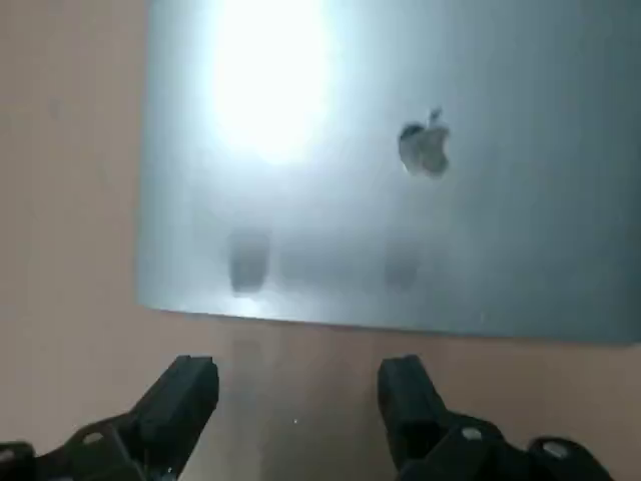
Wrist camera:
Using depth, how far is the surface at (472,326) from the surface at (133,53)?

Around 24.8 centimetres.

The surface at (492,134) is how far from the camera?

Around 21.8 centimetres.

Depth reading at the surface at (47,432)?

Around 23.2 centimetres.

The surface at (492,134) and the surface at (172,315): distance?

Around 21.2 centimetres.

